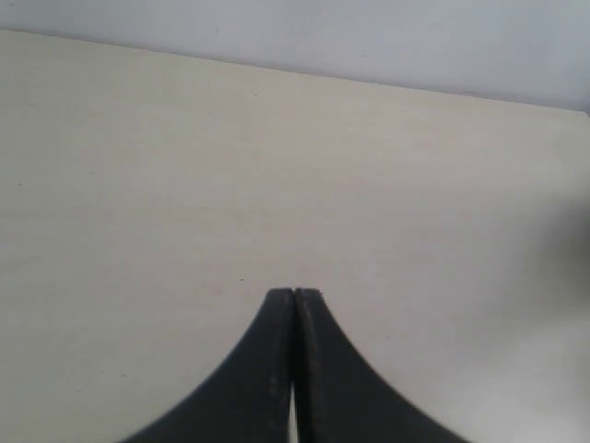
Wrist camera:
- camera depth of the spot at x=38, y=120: 53 cm
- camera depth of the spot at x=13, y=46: 59 cm
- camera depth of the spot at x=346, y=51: 73 cm
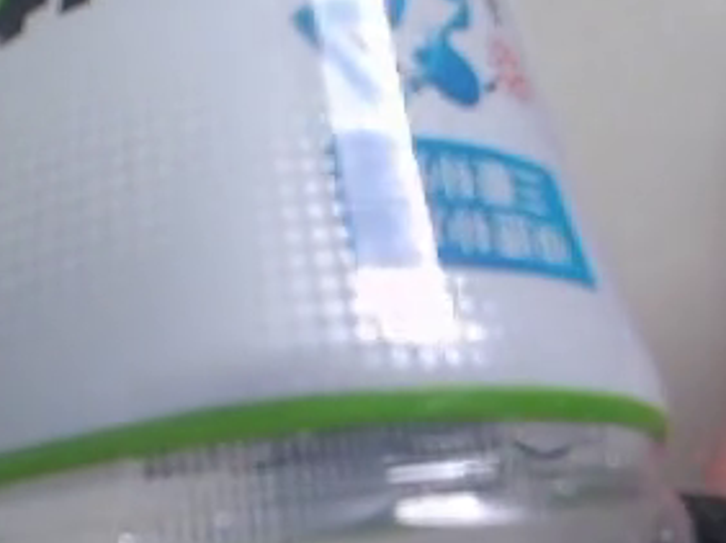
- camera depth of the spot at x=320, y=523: 8 cm
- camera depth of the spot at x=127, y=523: 8 cm
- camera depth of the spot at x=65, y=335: 9 cm
